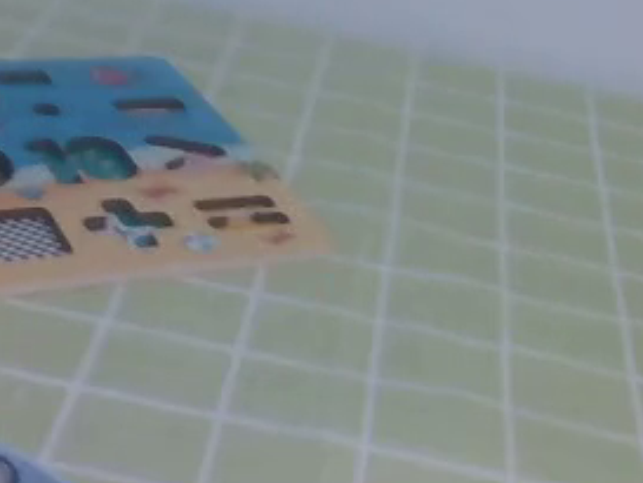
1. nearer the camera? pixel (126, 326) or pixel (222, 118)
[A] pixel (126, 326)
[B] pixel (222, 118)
[A] pixel (126, 326)
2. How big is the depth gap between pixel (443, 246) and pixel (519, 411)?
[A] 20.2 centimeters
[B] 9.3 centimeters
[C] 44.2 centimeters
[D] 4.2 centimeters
[B] 9.3 centimeters
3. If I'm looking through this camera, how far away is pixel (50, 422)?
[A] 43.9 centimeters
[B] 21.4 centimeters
[A] 43.9 centimeters
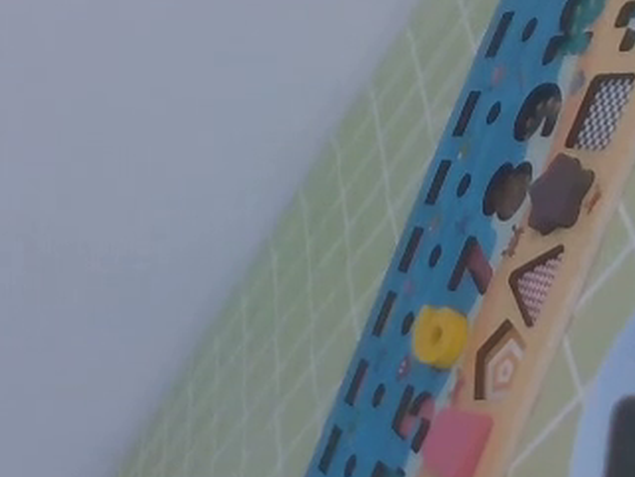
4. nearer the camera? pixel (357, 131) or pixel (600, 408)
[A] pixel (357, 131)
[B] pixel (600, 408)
[B] pixel (600, 408)
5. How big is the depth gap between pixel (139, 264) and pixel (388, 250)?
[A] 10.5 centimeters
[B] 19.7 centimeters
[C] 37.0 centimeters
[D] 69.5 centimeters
[B] 19.7 centimeters
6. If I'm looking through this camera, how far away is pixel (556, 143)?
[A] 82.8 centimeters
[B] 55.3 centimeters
[B] 55.3 centimeters
